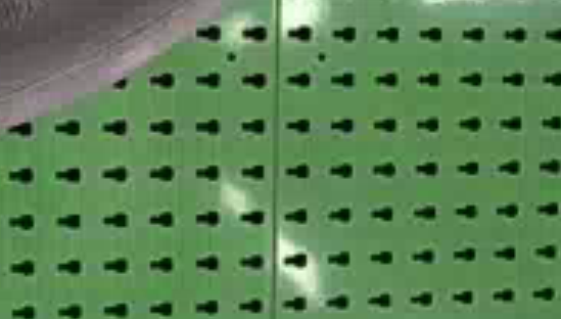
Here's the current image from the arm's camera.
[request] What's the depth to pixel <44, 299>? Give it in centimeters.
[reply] 68.4 cm
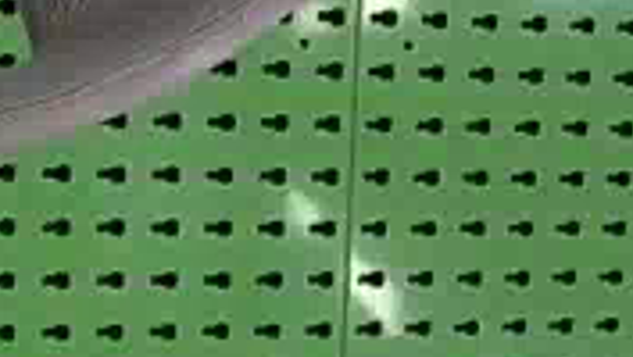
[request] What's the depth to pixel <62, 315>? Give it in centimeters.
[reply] 69.9 cm
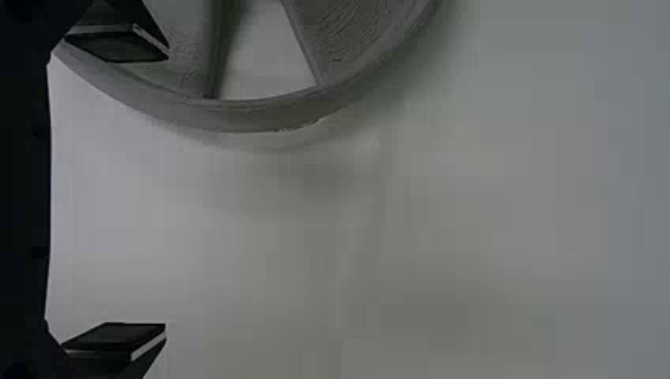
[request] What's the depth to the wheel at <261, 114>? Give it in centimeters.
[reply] 20.5 cm
